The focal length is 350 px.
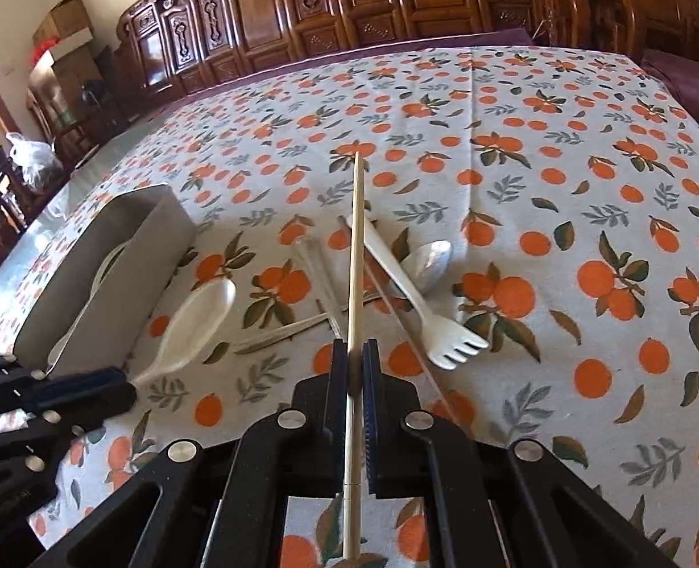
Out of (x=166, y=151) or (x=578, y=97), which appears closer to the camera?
(x=578, y=97)

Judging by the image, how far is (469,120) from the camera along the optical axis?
1.020 feet

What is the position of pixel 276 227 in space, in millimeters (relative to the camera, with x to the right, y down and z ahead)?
(-60, -46, 279)

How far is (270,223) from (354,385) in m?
0.204

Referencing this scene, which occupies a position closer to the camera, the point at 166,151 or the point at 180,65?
the point at 166,151

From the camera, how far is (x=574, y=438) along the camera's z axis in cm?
12.4

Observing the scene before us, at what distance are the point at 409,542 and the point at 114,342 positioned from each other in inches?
9.28

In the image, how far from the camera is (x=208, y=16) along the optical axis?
1.133 m

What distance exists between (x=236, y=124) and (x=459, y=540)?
56.7cm

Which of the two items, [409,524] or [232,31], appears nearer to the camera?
[409,524]

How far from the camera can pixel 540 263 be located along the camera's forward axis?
18.8 centimetres

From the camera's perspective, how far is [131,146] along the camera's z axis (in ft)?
2.201

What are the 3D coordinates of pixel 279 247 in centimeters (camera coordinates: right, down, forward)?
(-5.3, -2.7, 26.1)

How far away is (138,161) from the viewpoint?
55.7cm

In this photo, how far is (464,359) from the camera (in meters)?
0.166

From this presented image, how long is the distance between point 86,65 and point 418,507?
239.4 centimetres

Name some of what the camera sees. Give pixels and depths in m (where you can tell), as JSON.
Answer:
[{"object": "metal spoon", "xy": [429, 259], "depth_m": 0.206}, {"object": "tray", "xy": [151, 251], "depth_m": 0.255}, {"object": "white plastic fork", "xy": [429, 319], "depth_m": 0.185}, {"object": "pale wooden chopstick", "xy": [356, 251]}]

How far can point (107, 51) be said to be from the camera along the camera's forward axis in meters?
1.392
